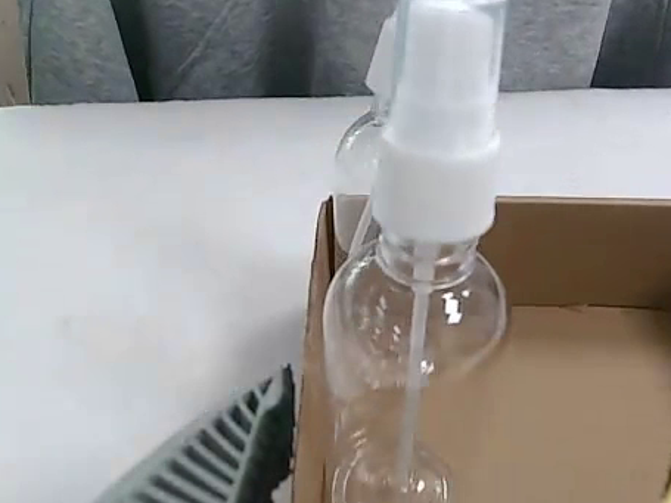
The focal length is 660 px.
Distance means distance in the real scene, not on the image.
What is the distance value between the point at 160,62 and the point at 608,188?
0.933 feet

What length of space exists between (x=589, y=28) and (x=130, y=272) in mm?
284

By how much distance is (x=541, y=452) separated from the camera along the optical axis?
0.698ft

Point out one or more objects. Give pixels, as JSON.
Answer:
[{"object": "capped bottle", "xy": [413, 319]}]

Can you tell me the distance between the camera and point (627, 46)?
42.2cm

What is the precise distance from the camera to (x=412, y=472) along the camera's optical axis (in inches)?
8.08

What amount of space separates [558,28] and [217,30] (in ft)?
0.658

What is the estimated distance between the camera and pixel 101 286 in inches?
10.70

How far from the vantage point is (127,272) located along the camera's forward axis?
10.96 inches

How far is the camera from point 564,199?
231mm

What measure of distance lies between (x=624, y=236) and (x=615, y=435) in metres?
0.069

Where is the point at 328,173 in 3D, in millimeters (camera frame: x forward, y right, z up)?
(330, -4, 39)

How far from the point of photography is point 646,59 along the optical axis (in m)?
0.427

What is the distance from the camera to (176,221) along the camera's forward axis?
0.303 meters

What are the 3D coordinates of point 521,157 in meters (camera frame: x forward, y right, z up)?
(0.340, 0.095, 0.048)

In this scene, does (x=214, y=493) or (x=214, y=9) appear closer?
(x=214, y=493)

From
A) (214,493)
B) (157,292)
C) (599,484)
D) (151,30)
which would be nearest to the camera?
(214,493)

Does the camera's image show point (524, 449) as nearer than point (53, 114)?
Yes
